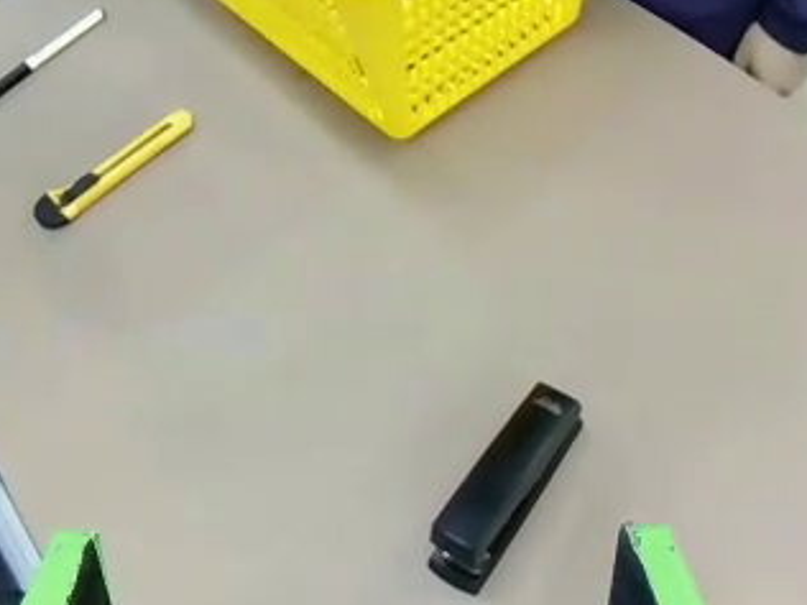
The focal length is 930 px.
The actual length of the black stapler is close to 4.7 inches.
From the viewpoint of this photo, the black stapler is 18.3 inches away.
